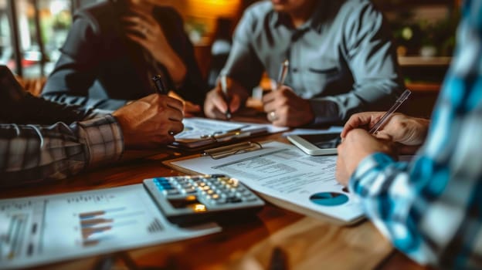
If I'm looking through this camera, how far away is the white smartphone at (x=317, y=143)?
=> Depth: 96.2 centimeters.
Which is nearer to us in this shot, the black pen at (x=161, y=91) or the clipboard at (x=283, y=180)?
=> The clipboard is the nearer one.
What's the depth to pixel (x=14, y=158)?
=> Around 77.8 centimeters.
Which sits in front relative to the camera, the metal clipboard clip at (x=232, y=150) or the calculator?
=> The calculator, I think.
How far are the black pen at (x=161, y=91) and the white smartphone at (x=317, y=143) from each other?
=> Roughly 28.2 centimeters.
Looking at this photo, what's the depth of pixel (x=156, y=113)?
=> Pixel (x=156, y=113) sits about 93.2 centimeters away.
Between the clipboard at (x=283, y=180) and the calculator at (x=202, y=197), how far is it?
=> They're about 14.5 centimeters apart.
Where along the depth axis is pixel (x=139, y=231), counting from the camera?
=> Roughly 65.2 centimeters from the viewpoint.
